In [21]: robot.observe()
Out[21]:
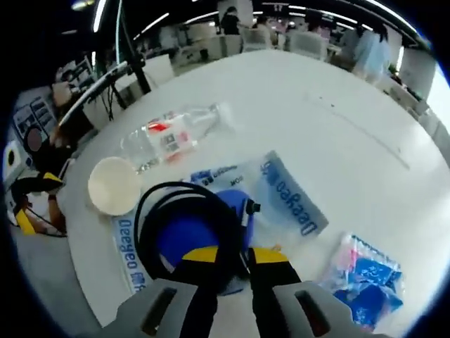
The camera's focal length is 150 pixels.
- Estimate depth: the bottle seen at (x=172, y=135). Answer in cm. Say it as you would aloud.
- seventeen centimetres
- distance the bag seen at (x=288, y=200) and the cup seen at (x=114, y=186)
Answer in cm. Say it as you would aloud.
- eighteen centimetres
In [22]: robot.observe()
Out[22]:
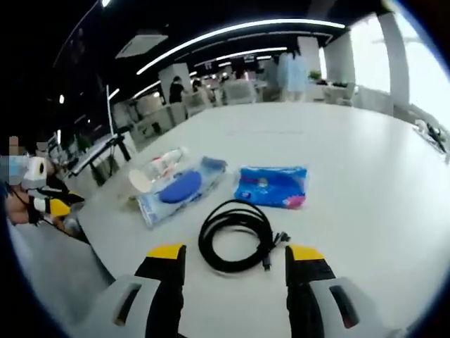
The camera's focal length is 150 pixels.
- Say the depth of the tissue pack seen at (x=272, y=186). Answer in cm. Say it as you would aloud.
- twenty-seven centimetres
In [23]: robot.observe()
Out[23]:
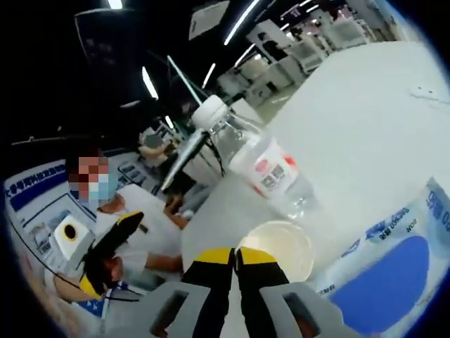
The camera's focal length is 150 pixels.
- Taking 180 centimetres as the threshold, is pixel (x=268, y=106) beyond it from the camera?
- yes
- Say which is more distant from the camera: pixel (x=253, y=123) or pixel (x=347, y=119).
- pixel (x=347, y=119)
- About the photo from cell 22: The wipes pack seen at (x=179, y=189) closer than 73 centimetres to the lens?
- yes
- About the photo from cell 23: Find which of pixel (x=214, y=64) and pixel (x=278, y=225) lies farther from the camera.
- pixel (x=214, y=64)
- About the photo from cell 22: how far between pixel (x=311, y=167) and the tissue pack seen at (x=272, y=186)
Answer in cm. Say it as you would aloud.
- twelve centimetres
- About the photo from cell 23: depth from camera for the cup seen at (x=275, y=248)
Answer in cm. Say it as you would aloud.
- eleven centimetres
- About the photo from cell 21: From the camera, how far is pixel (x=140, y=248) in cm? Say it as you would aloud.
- twelve centimetres
